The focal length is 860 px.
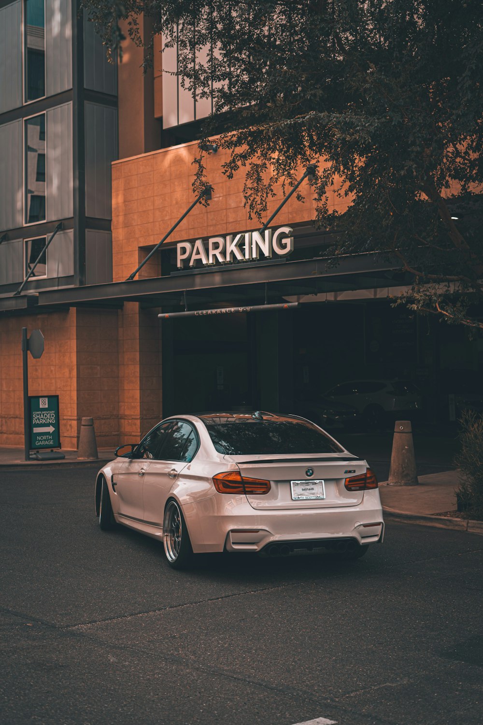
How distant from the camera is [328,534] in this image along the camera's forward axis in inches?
295

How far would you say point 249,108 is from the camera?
1225 centimetres

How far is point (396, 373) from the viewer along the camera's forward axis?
34250mm

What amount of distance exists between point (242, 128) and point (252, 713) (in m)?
10.1

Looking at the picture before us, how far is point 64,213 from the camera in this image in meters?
24.0

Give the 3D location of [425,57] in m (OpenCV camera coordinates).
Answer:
(2.30, -3.80, 10.75)

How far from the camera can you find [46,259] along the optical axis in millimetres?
24641

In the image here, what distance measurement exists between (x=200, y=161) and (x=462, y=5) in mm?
5067

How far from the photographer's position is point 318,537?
743 cm

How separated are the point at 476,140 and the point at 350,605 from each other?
732 cm

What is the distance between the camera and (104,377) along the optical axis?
23719mm

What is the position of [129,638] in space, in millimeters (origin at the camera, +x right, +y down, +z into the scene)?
(-748, 1847, 5766)

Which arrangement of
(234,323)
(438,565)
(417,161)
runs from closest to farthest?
(438,565) < (417,161) < (234,323)

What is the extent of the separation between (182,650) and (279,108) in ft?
26.7

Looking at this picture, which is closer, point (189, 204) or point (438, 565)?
point (438, 565)

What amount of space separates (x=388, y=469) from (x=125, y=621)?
38.0ft

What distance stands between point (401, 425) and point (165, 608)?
809cm

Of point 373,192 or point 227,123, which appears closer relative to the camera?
point 373,192

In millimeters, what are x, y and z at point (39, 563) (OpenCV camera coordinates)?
(-1929, 1924, 8242)

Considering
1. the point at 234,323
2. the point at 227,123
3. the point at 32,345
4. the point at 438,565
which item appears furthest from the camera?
the point at 234,323

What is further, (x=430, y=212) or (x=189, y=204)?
(x=189, y=204)

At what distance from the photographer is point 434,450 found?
70.8 feet

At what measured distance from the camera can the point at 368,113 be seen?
10.6 metres
